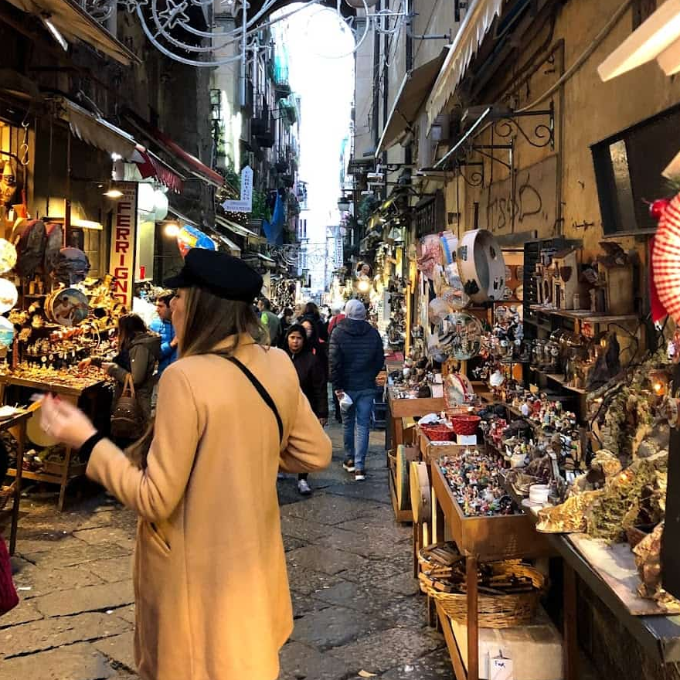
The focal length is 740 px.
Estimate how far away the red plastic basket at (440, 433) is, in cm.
532.0
